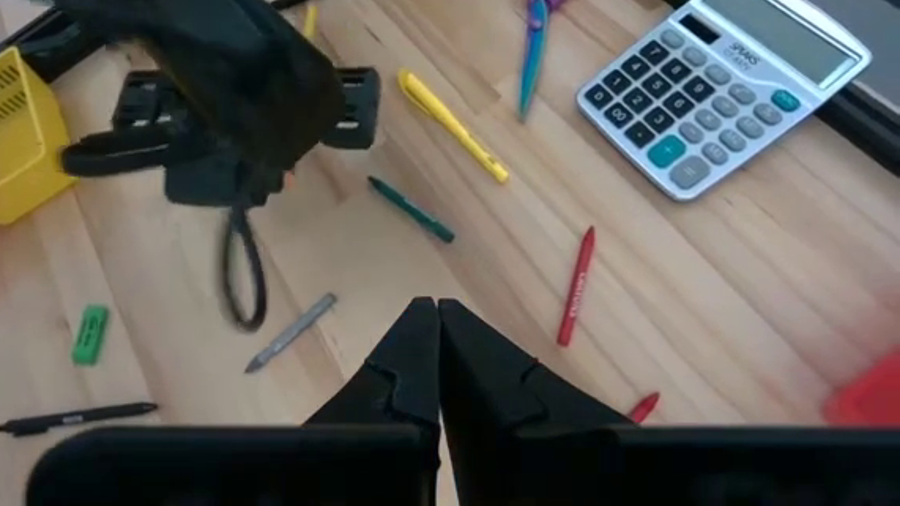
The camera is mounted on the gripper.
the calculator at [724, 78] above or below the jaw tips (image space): above
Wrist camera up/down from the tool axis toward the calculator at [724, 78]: up
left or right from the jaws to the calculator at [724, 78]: right
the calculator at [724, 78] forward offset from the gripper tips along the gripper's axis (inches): 11
